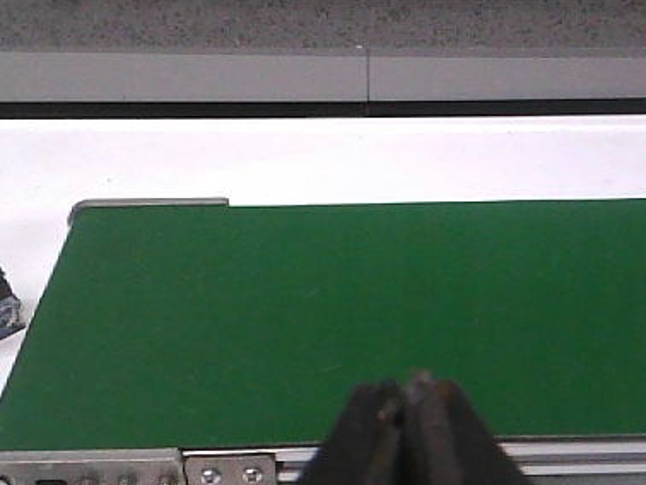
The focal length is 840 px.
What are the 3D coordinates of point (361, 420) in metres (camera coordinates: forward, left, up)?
(0.099, -0.005, -0.021)

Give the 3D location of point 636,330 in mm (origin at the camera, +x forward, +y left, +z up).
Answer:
(351, -135, -38)

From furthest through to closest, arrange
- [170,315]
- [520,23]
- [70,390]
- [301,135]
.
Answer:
1. [301,135]
2. [520,23]
3. [170,315]
4. [70,390]

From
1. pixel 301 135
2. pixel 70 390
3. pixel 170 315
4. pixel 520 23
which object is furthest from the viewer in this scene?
pixel 301 135

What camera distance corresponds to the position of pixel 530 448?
1.024 ft

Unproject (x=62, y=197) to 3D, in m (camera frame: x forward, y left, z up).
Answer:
(0.558, 0.166, 0.029)

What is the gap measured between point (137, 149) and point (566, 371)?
367 millimetres

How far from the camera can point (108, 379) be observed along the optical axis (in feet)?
1.135

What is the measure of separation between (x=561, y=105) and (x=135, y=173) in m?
0.311

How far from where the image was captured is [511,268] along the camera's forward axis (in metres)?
0.386

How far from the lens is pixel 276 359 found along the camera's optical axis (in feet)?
1.151

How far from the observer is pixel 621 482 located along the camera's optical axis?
374 millimetres

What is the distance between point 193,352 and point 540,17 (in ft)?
1.148

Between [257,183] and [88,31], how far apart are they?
0.158 metres

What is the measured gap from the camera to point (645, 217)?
1.345 ft

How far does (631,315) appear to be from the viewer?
14.13 inches

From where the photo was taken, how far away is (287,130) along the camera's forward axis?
61.2 centimetres

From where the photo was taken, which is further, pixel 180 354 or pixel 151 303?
pixel 151 303

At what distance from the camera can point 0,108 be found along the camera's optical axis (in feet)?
2.092

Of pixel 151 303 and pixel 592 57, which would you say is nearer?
pixel 151 303

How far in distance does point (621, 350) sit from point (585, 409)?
3.7 centimetres

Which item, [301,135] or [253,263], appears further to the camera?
[301,135]

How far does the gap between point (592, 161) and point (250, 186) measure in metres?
0.234
